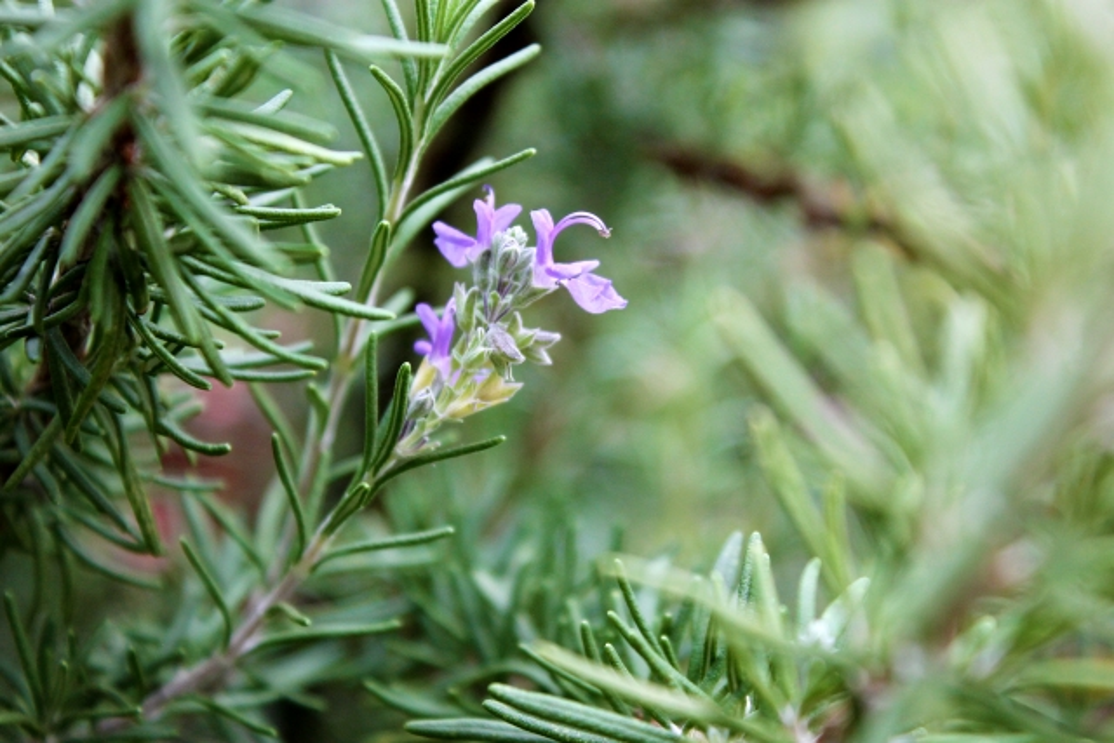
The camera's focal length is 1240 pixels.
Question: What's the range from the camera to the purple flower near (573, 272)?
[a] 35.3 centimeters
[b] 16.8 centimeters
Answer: [b] 16.8 centimeters

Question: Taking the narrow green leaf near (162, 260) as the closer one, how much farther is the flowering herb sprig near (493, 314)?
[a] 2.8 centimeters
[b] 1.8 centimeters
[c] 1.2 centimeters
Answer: [a] 2.8 centimeters

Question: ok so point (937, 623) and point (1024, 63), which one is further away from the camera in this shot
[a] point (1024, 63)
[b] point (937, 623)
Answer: [a] point (1024, 63)

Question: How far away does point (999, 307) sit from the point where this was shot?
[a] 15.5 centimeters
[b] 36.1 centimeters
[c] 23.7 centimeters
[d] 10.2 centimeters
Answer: [c] 23.7 centimeters

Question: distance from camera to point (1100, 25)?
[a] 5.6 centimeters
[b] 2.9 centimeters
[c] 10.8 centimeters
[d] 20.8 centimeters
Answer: [d] 20.8 centimeters

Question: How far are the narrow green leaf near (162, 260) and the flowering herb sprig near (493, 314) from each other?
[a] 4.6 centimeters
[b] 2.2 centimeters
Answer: [a] 4.6 centimeters

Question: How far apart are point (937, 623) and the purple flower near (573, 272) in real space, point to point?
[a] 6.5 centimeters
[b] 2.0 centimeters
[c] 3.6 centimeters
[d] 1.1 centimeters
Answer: [a] 6.5 centimeters

